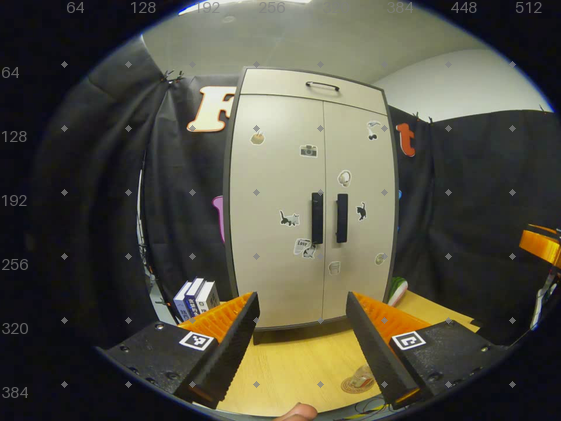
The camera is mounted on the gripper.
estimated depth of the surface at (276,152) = 17.3 inches
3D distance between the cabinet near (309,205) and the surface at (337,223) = 3.6 inches
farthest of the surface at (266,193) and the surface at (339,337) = the surface at (339,337)
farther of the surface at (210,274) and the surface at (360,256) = the surface at (210,274)
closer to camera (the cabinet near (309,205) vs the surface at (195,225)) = the cabinet near (309,205)
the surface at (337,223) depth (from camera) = 18.3 inches
